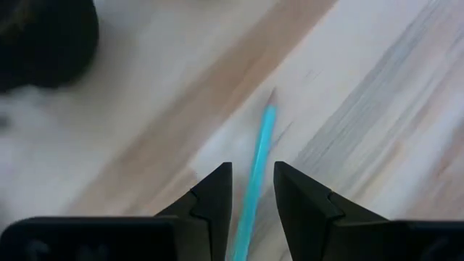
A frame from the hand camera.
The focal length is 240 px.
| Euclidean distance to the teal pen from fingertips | 2.6 centimetres. |
